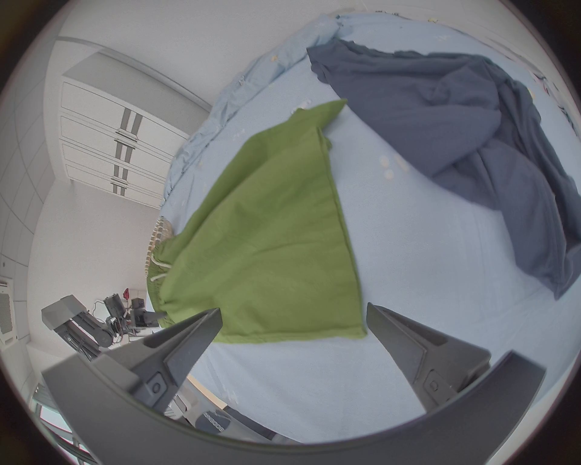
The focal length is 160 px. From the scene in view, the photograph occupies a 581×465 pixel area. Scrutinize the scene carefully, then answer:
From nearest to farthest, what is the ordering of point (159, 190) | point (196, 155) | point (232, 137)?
1. point (232, 137)
2. point (196, 155)
3. point (159, 190)

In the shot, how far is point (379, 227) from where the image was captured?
0.460ft

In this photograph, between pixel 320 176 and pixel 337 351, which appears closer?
pixel 337 351

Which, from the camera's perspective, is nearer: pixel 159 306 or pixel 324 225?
pixel 324 225

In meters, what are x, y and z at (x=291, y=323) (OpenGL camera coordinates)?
(0.002, -0.104, -0.164)

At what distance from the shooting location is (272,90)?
0.393 meters

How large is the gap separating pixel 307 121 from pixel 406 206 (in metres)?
0.178

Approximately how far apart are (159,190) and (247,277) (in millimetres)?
2218

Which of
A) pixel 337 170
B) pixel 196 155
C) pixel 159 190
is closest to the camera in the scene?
pixel 337 170

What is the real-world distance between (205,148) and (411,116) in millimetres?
785

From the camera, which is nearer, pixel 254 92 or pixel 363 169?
pixel 363 169

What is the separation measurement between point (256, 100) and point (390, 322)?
0.661m

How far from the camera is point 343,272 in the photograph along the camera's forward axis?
14.8 centimetres

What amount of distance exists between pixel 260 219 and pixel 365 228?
12.3 cm

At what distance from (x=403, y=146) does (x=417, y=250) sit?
0.109m

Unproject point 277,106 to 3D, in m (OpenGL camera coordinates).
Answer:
(-0.031, 0.322, -0.333)

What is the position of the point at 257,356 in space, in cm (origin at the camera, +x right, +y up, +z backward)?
(-4.4, -17.3, -18.2)

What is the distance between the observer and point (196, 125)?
1136 mm

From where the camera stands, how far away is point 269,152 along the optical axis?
0.782 ft

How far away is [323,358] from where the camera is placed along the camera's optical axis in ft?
0.441

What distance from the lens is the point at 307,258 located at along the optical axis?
0.173m

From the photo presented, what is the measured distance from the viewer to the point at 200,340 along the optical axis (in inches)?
2.43

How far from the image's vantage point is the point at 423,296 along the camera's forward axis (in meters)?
0.101
